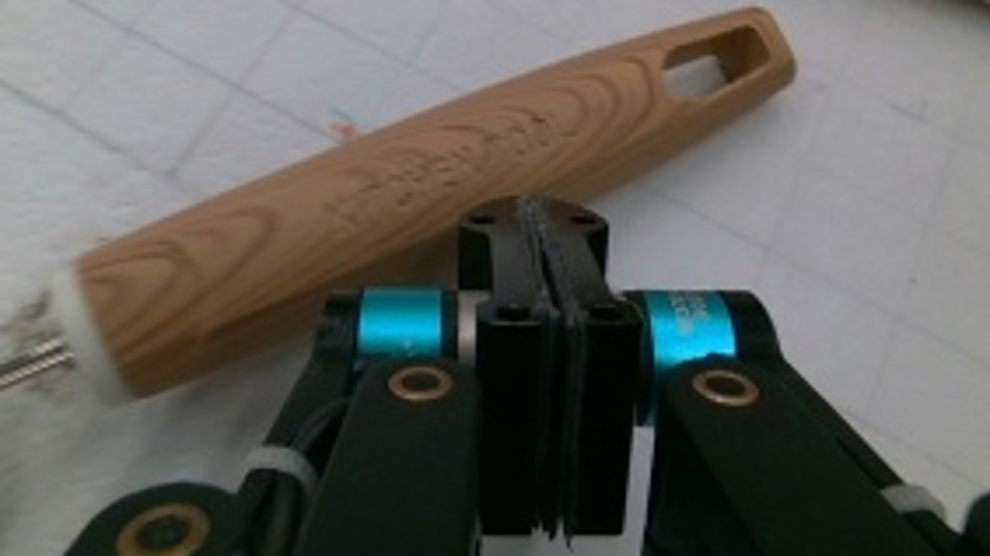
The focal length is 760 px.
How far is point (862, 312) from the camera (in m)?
0.128
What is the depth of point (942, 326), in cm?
12.8
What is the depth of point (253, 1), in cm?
14.2
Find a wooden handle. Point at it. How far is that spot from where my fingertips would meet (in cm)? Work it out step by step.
Where the fingertips would meet: pixel (516, 276), depth ≈ 11.4 cm
Wooden handle: pixel (446, 183), depth ≈ 10.2 cm
Forward = object depth - fingertip depth = 10.2 - 11.4 = -1.2 cm
Right of the fingertips ≈ -1.0 cm
Down from the fingertips ≈ -1.3 cm
Distance = sqrt(forward^2 + right^2 + down^2) = sqrt((-1.2)^2 + (-1.0)^2 + (-1.3)^2) = 2.0 cm
